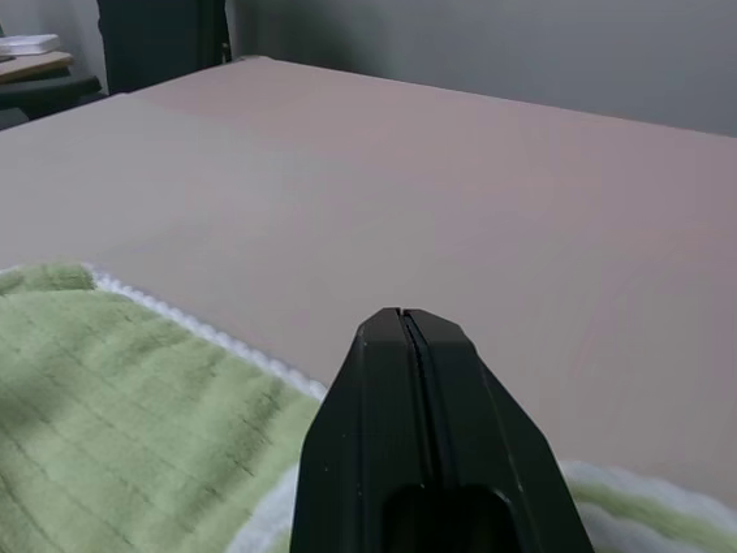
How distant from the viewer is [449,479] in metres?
0.059

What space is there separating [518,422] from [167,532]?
11.1 centimetres

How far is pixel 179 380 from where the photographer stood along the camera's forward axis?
184mm

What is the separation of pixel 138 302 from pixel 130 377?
5.3cm

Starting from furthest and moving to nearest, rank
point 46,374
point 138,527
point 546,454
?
1. point 46,374
2. point 138,527
3. point 546,454

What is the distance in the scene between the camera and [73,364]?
192mm

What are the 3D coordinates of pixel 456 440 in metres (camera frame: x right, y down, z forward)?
(0.010, 0.019, 0.061)

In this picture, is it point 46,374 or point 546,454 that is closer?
point 546,454

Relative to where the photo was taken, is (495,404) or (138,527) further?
(138,527)

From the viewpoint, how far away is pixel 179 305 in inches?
9.88

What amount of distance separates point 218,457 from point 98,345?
0.273ft

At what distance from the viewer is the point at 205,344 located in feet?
0.670

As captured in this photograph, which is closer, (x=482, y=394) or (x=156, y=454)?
(x=482, y=394)

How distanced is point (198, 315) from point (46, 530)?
118mm

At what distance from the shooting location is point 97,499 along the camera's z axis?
14.4cm

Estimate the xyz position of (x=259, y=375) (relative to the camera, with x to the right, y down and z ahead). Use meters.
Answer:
(-0.039, 0.036, 0.185)

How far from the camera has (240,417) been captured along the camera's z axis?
6.54 inches

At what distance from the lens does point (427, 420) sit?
6.6 cm

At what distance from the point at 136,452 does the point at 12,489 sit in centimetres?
3.6

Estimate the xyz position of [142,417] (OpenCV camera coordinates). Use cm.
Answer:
(-7.7, 4.8, 17.1)

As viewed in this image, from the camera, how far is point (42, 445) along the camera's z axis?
0.162 metres

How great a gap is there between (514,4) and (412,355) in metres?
0.876

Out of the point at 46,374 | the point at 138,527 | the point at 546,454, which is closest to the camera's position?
the point at 546,454
